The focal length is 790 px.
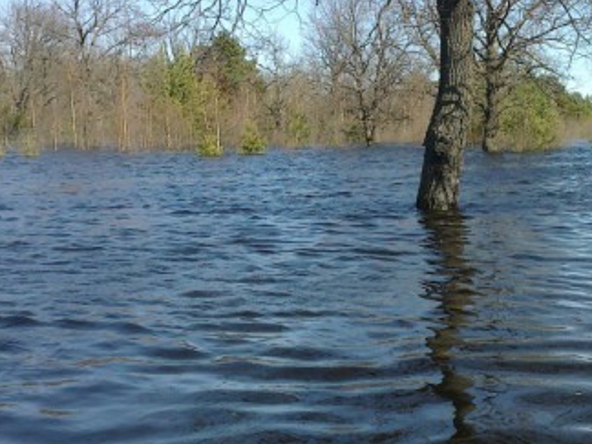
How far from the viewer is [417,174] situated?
22.6 metres

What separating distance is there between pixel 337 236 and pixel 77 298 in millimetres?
4187

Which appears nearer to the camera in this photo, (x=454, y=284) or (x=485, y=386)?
(x=485, y=386)

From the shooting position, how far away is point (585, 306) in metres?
5.57

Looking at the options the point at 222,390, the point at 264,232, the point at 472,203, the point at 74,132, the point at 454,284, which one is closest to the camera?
the point at 222,390

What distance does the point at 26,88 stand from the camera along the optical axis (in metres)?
65.1

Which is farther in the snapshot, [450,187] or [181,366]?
[450,187]

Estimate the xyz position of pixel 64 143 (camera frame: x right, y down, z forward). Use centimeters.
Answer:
(-1566, -536, 5694)

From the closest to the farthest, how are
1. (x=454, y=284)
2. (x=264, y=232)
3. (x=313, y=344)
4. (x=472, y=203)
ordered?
(x=313, y=344)
(x=454, y=284)
(x=264, y=232)
(x=472, y=203)

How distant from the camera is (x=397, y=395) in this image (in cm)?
383

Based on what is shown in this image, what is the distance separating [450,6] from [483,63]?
25.4 metres

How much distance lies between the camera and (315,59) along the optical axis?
170ft

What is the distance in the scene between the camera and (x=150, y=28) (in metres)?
11.6

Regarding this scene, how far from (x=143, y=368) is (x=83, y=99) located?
187 ft

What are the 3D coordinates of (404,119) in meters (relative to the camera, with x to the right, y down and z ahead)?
(7.10, -6.66, 51.15)

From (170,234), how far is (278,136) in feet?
143

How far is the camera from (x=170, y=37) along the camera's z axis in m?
11.7

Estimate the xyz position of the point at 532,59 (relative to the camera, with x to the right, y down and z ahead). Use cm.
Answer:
(1054, -727, 3442)

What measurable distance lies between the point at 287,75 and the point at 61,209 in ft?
128

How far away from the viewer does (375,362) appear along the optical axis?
4.41m

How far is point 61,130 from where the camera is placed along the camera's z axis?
189 feet

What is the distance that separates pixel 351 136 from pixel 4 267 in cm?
4376

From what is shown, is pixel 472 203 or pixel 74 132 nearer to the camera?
pixel 472 203
